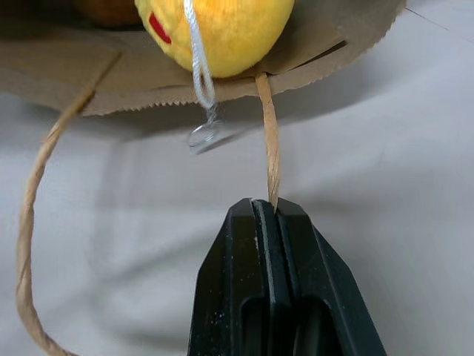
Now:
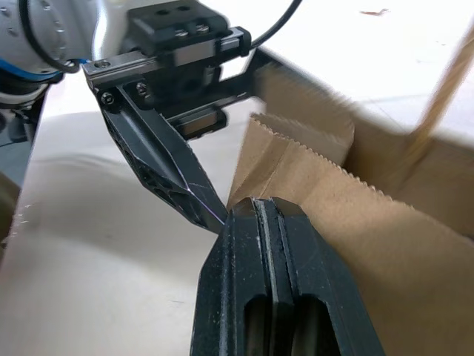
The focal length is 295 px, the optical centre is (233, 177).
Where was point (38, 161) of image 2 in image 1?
out of view
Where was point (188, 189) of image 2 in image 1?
out of view
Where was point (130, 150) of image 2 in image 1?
out of view
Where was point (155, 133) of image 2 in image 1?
out of view
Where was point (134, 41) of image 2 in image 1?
out of view
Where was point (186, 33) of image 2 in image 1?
out of view
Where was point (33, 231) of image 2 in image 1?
out of view
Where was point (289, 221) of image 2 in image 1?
on the gripper
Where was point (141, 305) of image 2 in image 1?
out of view
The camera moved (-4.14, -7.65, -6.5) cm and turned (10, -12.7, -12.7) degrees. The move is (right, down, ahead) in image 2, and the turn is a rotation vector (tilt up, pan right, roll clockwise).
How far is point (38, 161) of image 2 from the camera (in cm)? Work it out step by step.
Same point in image 1: out of view, so can't triangulate
Depth by eye ~ 33.3 cm
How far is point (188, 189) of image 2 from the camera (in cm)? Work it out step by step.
Same point in image 1: out of view, so can't triangulate
Depth by eye ~ 10.0 cm
